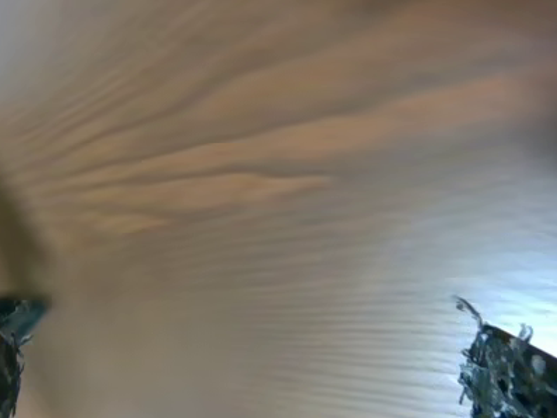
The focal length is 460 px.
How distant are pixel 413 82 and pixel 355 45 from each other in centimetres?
2.3

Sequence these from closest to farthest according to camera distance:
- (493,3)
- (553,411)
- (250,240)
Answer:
(553,411)
(493,3)
(250,240)

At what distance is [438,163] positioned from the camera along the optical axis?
14.7cm

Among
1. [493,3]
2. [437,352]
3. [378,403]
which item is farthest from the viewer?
[378,403]

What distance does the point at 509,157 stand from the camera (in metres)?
0.14

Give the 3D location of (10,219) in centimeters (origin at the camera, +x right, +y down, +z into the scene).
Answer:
(-24.2, 0.9, 38.6)

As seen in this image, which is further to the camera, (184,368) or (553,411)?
(184,368)

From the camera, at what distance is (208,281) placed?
0.23 meters

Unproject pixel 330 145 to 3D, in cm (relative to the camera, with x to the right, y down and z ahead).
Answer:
(1.8, -2.3, 16.9)

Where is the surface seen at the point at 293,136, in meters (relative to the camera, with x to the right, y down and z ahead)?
(0.005, -0.028, 0.178)

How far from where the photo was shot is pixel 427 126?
14.7 cm

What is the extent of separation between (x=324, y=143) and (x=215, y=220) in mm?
73

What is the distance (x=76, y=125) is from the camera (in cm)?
27.3

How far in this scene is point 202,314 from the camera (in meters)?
0.24

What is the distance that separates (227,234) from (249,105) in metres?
0.06

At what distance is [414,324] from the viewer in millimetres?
167

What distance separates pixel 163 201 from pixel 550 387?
0.20m

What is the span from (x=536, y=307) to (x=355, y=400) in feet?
0.28

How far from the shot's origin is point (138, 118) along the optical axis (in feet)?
0.77

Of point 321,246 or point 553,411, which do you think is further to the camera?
point 321,246

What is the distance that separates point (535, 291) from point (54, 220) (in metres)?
0.31

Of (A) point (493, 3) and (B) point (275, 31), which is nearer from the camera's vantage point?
(A) point (493, 3)

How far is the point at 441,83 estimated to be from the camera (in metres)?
0.14
